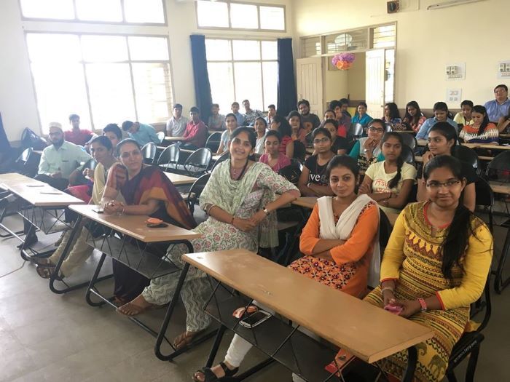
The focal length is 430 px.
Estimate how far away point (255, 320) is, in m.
1.93
